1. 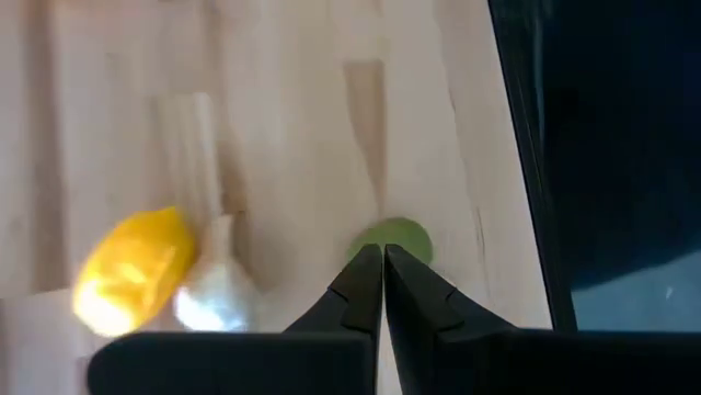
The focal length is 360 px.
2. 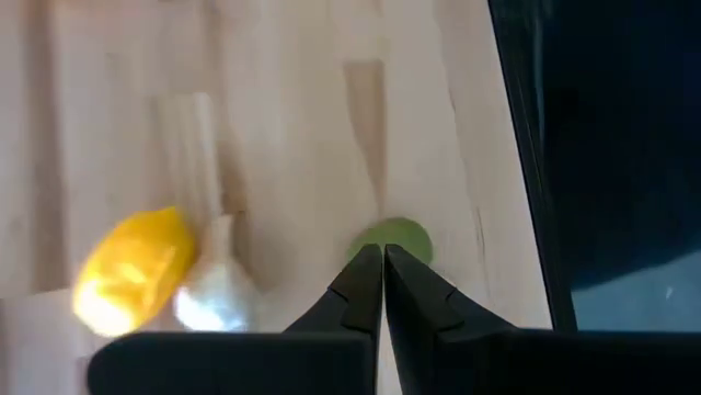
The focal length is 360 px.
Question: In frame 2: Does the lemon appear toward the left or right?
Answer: left

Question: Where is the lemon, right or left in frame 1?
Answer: left

